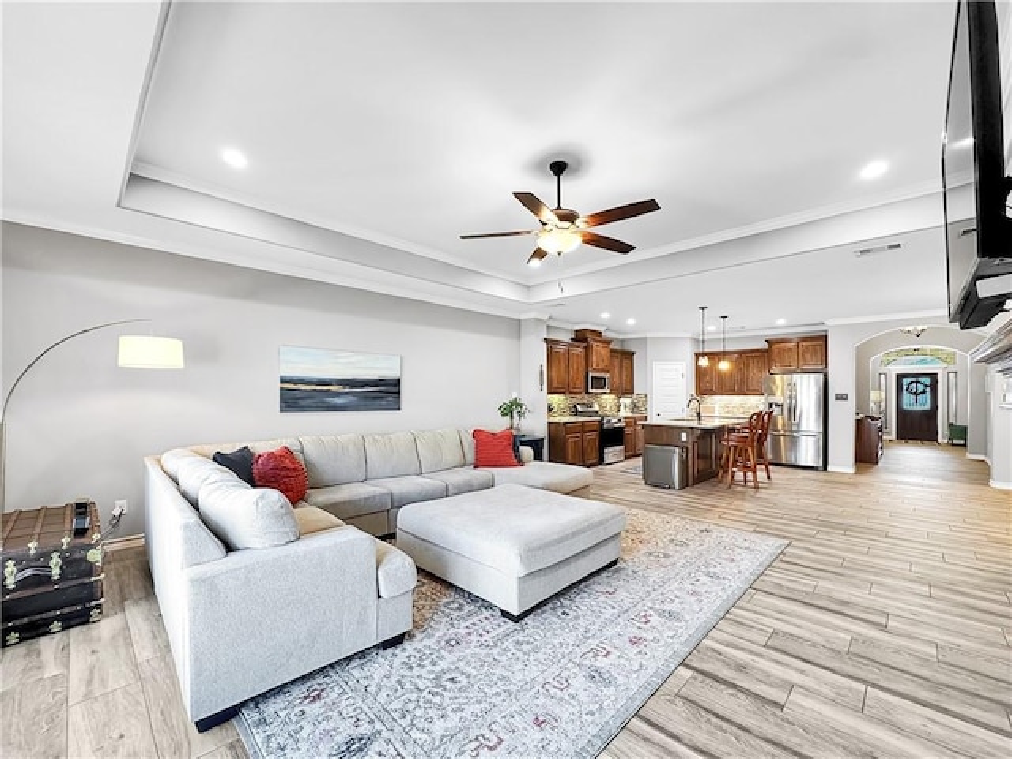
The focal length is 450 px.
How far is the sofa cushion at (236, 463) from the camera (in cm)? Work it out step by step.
Opposite edges: (212, 456), (255, 484)
Real span ≈ 39.1 cm
Span in the image = √((255 - 212)² + (484 - 456)²) = 51 px
Distance from the camera = focal length · real span / span in the image = 450 · 39.1 / 51 = 345.0 cm
